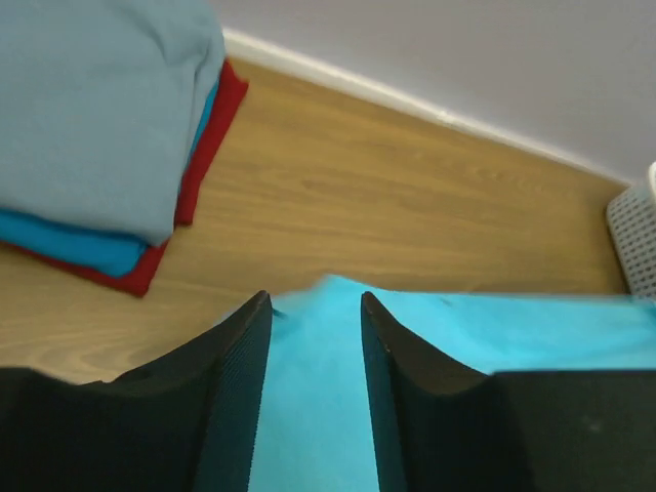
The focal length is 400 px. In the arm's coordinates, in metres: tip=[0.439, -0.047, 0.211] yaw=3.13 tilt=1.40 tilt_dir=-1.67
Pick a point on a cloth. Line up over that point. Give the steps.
Cloth: pixel (100, 74)
Going straight down, the gripper lands at: (218, 385)
Error right in the picture ≈ -0.122 m
Error up in the picture ≈ 0.191 m
Picture right, in the arm's axes = (cos(yaw), sin(yaw)) = (cos(3.13), sin(3.13)) = (-1.000, 0.012)
Picture up, in the arm's axes = (-sin(yaw), cos(yaw)) = (-0.012, -1.000)
Move = error right × picture right + error up × picture up = -0.122 × (-1.000, 0.012) + 0.191 × (-0.012, -1.000) = (0.120, -0.192) m
Goal = tip + move = (0.439, -0.047) + (0.120, -0.192) = (0.559, -0.239) m
Distance to move = √(0.120² + (-0.192)²) = 0.226 m
Lined up before the move (within 0.02 m)? 0.226 ≥ 0.02, so no
